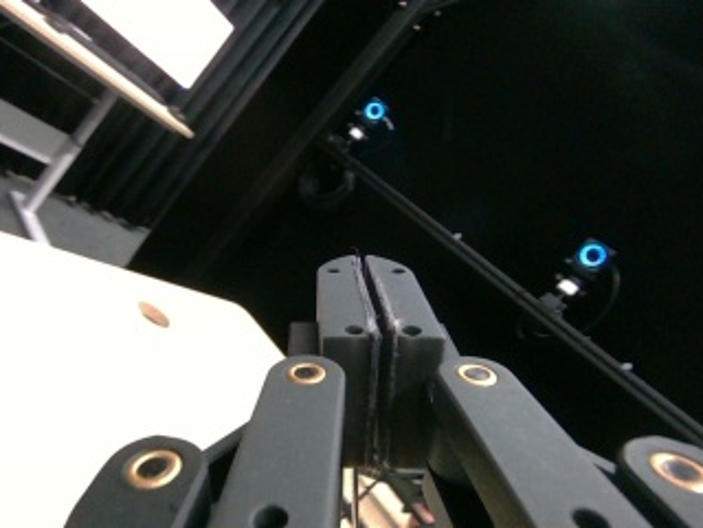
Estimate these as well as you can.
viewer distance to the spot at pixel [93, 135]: 2.17m
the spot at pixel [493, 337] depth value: 1.37m
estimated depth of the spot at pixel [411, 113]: 1.69m
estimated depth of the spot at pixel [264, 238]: 1.83m
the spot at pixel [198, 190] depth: 1.63m
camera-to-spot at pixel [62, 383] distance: 0.35m
